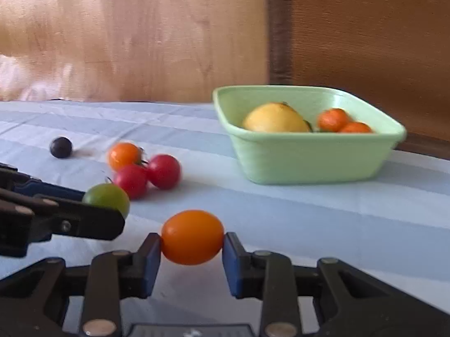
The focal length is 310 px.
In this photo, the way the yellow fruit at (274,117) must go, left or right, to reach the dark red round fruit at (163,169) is left.
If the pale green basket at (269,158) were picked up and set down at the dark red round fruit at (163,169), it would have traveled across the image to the left.
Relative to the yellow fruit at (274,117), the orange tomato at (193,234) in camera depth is closer.
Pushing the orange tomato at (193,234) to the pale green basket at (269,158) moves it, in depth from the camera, farther
